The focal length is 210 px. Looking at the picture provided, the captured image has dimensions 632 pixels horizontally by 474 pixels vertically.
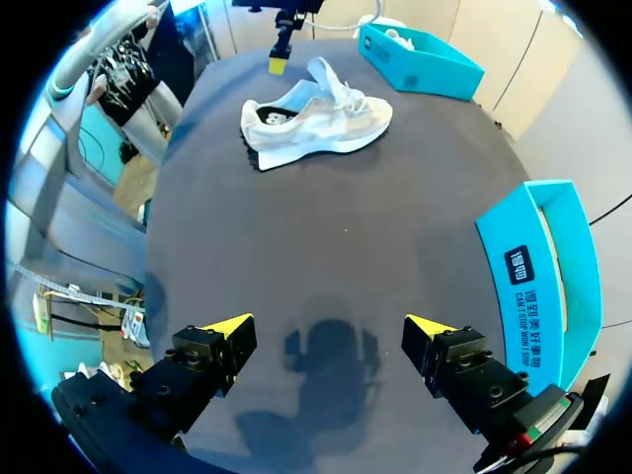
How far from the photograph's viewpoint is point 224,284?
28.5cm

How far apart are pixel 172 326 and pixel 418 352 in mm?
368

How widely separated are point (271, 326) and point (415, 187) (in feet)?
1.07

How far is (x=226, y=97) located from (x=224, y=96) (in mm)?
14

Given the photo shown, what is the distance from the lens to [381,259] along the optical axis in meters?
0.30

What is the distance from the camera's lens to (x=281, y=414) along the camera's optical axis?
22.5 cm

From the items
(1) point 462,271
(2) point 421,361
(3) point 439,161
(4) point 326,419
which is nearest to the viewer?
(2) point 421,361

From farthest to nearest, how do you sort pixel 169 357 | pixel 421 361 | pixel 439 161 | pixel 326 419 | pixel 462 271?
pixel 439 161
pixel 462 271
pixel 326 419
pixel 421 361
pixel 169 357

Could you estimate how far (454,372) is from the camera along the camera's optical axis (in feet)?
0.18

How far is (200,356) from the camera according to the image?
0.06m

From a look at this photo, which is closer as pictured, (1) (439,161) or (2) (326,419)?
(2) (326,419)

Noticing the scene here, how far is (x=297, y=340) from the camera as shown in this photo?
263 mm

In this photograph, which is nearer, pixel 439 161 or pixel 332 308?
pixel 332 308

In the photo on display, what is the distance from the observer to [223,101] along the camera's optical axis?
17.18 inches

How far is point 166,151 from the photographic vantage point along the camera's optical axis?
1.254ft

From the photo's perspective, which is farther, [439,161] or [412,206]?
[439,161]

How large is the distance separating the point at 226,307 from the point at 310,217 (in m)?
0.19

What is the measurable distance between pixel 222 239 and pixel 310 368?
0.24 meters

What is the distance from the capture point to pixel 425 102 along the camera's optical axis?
0.43 m

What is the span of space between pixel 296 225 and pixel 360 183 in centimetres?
12.9

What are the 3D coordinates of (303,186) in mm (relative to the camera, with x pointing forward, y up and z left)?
(336, 95, 43)

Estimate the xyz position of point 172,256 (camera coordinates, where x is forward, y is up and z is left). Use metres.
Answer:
(0.298, -0.024, 0.285)

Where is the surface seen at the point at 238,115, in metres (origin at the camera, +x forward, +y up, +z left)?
(0.407, 0.317, 0.226)
